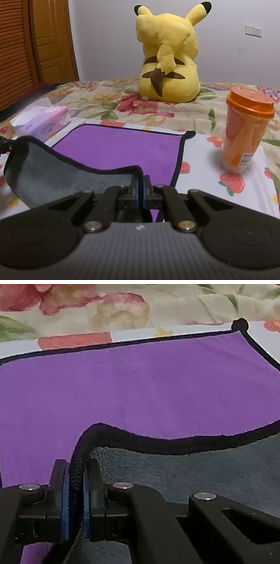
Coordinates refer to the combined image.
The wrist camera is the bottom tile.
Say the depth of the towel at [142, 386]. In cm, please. ~32.5 centimetres
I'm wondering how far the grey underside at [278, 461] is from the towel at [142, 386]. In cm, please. ~14.0 centimetres
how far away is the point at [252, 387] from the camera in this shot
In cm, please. ~34.5 centimetres
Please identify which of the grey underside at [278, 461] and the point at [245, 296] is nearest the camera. the grey underside at [278, 461]
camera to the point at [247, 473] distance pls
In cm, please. ~22.5 centimetres
